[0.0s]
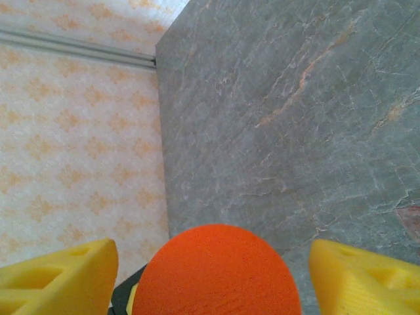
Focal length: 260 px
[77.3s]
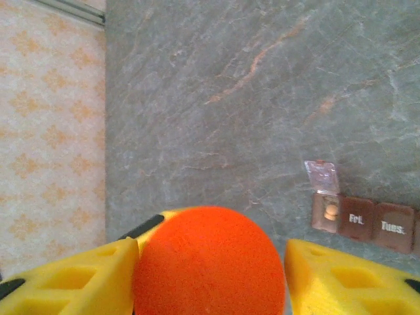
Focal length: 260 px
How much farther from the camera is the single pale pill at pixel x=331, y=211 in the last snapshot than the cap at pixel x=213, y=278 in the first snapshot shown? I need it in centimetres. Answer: 17.7
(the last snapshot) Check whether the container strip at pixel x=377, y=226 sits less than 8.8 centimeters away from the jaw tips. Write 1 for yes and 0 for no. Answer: 0
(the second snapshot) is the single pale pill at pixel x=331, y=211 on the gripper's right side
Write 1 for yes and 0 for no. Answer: 1
